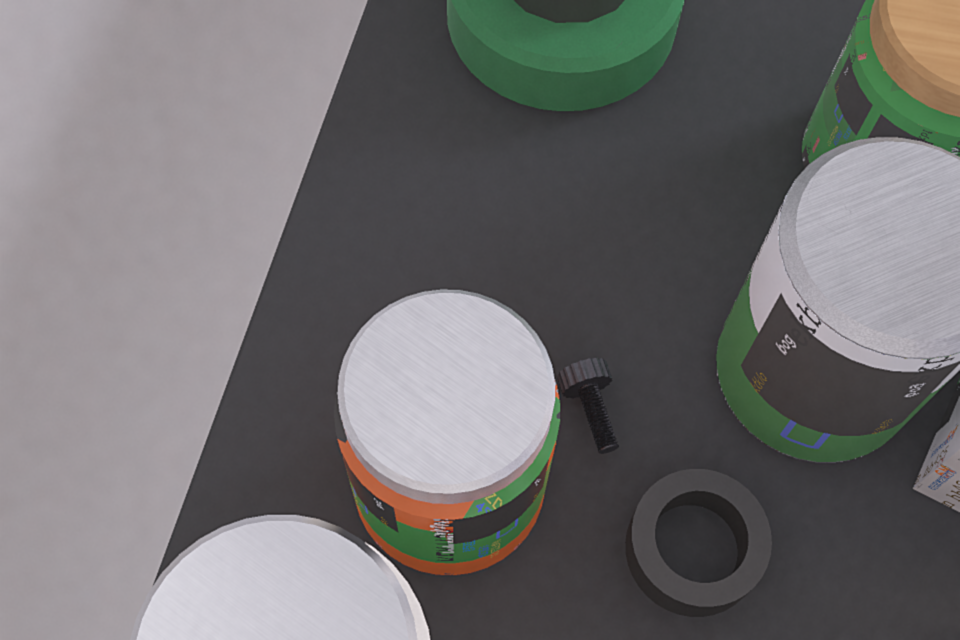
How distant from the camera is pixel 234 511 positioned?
450 millimetres

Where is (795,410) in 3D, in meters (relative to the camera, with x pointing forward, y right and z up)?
(0.422, 0.106, -0.030)

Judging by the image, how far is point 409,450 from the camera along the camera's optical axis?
354 mm

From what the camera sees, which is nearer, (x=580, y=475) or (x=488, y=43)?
(x=580, y=475)

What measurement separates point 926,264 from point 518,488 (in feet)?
0.448

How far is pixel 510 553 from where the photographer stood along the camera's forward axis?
0.446 m

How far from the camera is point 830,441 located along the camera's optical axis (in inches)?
17.11

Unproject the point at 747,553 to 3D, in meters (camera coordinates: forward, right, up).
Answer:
(0.428, 0.091, -0.079)

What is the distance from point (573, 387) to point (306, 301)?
10.9cm

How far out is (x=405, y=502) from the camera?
1.203 feet

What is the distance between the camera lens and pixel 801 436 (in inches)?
17.23

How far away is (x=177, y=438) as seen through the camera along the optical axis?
1.012 meters

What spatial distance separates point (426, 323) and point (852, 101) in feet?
0.602

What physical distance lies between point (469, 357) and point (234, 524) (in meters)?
0.095

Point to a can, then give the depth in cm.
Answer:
(849, 303), 36.5 cm

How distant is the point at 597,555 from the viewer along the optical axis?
0.446 m

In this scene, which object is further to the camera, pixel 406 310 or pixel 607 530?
pixel 607 530
